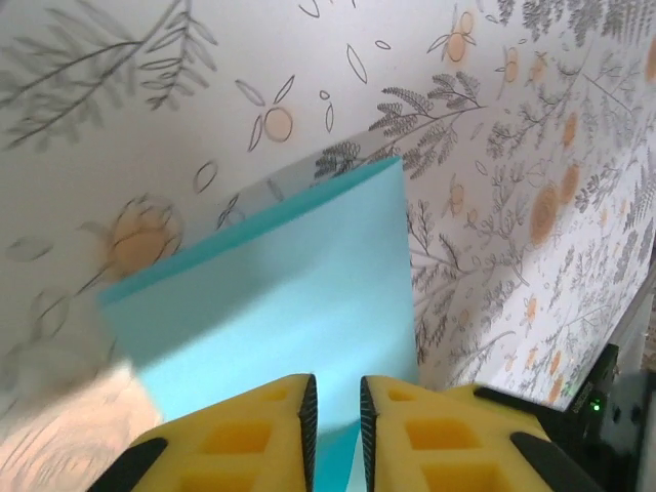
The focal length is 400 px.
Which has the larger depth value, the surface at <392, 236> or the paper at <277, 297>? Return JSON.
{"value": "surface at <392, 236>"}
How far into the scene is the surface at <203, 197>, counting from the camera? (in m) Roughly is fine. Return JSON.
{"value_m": 0.10}
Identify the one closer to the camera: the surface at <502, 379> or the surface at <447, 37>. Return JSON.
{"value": "surface at <447, 37>"}
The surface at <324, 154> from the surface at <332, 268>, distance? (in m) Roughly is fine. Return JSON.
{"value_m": 0.04}
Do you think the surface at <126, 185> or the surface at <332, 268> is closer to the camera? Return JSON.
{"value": "surface at <126, 185>"}
